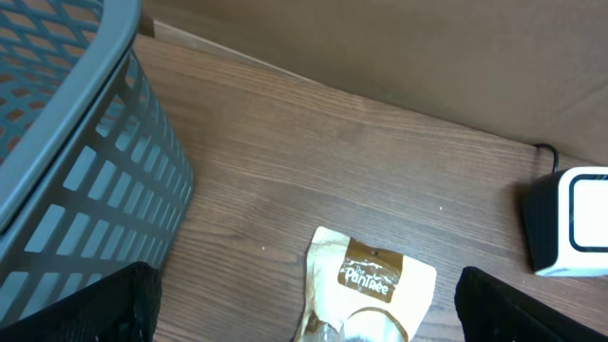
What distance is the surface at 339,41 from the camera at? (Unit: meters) 0.412m
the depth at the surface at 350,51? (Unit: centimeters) 42.1cm
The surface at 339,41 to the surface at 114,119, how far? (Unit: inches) 12.2in
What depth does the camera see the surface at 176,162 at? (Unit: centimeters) 31.1cm
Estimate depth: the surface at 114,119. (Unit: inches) 7.6in
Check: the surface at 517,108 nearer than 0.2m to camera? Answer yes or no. no
